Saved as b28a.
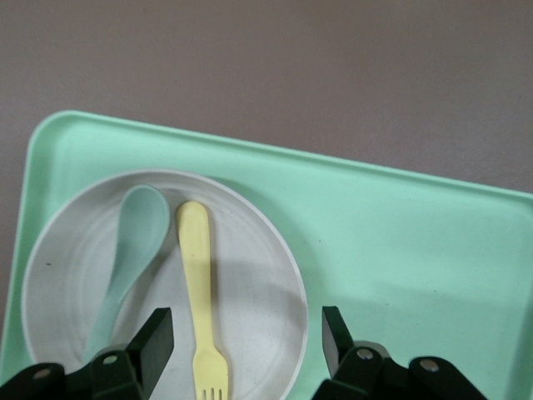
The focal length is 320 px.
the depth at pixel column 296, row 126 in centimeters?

22.9 centimeters

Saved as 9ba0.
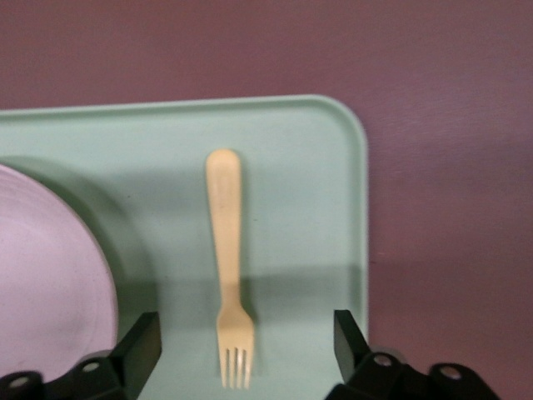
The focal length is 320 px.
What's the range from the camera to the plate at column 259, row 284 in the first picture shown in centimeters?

23.3 centimeters

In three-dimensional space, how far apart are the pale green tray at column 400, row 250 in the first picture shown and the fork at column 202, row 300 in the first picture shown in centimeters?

14.3 centimeters

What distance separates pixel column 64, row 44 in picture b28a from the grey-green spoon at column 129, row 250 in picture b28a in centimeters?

16.4 centimeters

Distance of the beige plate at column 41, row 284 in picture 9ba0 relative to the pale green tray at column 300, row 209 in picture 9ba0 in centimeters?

18.4 centimeters

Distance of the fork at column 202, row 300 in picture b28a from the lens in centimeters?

22.7 centimeters

